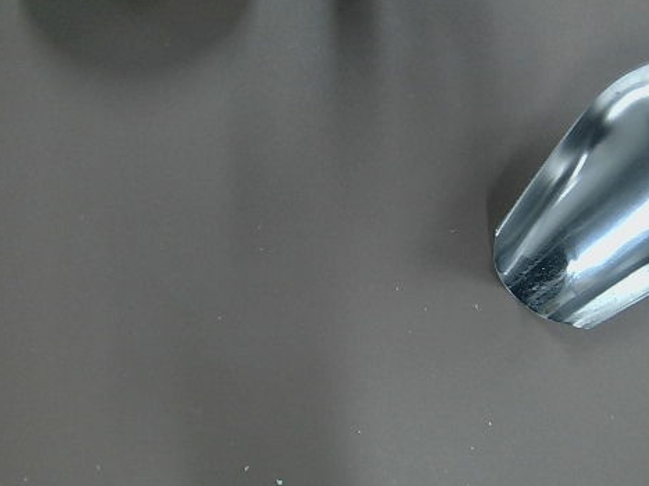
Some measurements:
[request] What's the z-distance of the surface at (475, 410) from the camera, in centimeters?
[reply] approximately 33.8 centimeters
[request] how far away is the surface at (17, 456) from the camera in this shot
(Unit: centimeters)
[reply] approximately 36.0 centimeters
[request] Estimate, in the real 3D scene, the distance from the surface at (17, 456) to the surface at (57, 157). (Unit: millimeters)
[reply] approximately 167 millimeters
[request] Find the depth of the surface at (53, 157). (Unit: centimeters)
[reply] approximately 37.1 centimeters
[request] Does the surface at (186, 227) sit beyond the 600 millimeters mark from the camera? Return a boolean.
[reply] false
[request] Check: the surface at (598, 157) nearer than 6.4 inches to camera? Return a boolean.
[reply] false
